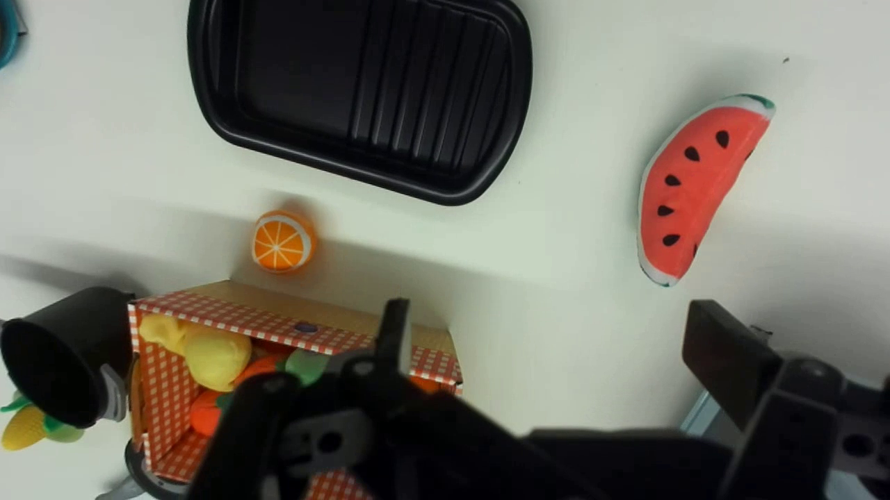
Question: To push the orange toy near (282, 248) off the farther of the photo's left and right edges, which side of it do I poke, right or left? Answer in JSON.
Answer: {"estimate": "left"}

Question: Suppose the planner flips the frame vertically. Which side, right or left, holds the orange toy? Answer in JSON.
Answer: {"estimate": "left"}

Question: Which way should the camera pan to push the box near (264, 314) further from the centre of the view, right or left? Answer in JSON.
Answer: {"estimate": "right"}

